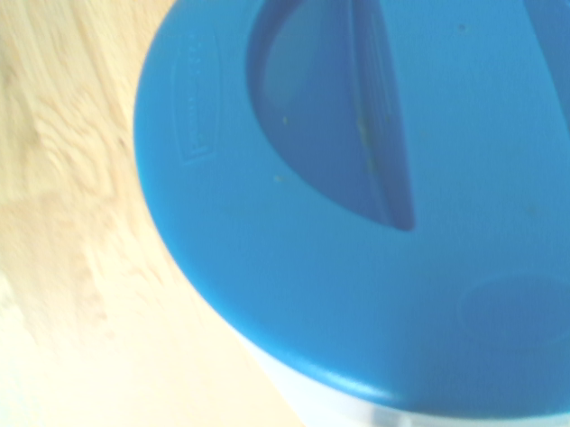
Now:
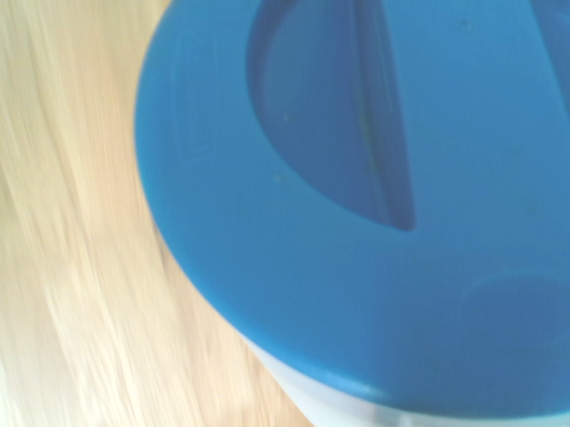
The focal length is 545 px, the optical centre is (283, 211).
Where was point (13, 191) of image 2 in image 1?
[12, 61]
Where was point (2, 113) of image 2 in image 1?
out of view
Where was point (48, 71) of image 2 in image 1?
out of view
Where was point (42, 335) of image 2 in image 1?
[70, 267]
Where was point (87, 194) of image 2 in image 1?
[116, 65]
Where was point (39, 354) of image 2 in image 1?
[67, 292]
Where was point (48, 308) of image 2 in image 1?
[74, 231]
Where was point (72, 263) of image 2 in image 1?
[103, 168]
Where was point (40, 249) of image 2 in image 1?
[57, 148]
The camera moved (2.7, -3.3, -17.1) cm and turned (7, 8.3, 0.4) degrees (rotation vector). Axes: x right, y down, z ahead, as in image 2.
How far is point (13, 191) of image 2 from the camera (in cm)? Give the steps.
Match in image 1: (12, 61)
Lens distortion: small
Without the rotation = (12, 61) rotated by (-7, -8.3, -0.4) degrees = (-87, 123)
Disparity in x = -87 - 13 = -100 px
Pixels from centre = -87 - 283 = -370 px
Depth = (focal length * move right - pixels from centre * move ahead) / disparity = (545 * 2.7 - (-370) * (-17.1)) / (-100) = (1471.5 - 6327) / (-100) = -4855.5 / (-100) = 48.6 cm
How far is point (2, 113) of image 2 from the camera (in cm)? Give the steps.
Match in image 1: out of view, so can't triangulate
Depth by eye: about 47.0 cm
